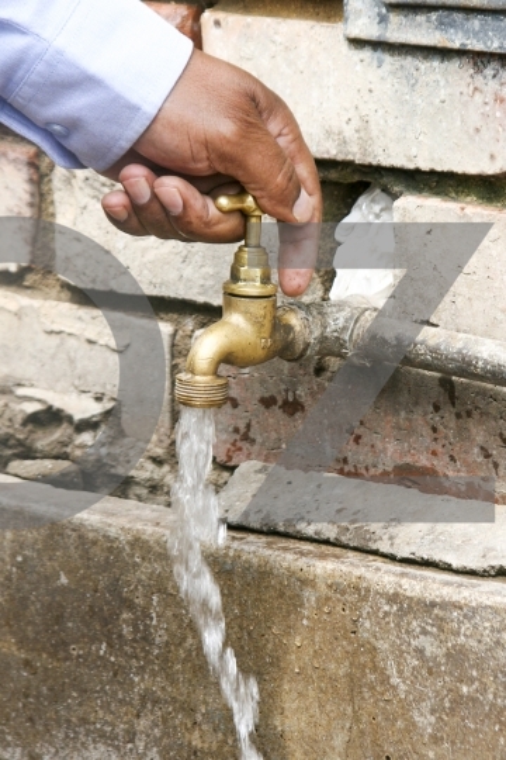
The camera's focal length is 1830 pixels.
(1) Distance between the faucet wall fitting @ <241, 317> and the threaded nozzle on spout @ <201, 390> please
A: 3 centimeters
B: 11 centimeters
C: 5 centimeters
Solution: C: 5 centimeters
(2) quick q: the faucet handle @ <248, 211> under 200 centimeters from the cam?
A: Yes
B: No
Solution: A: Yes
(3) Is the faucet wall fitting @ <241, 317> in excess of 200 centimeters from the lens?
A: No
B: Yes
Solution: A: No
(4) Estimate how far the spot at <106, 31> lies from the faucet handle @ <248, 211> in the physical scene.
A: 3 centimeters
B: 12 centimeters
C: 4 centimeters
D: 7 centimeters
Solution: B: 12 centimeters
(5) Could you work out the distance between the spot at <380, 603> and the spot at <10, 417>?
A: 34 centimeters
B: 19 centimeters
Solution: A: 34 centimeters
